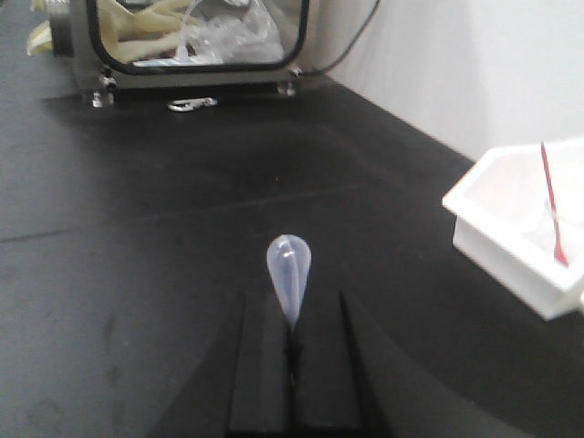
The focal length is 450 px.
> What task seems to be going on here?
Handling a small pale item with a rounded end
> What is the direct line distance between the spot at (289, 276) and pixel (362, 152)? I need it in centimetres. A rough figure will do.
approx. 65 centimeters
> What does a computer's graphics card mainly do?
It produces the images that are shown on the screen.
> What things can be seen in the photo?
A dark surface, a white open container, a small pale item with a rounded end, dark gripper fingers, a metal-framed container with plastic bags, and a small metallic item
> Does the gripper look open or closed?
The dark fingers at the bottom look nearly closed, with only a narrow gap between them.
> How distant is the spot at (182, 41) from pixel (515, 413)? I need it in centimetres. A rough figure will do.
approx. 79 centimeters
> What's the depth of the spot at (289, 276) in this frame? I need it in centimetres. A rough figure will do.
approx. 12 centimeters
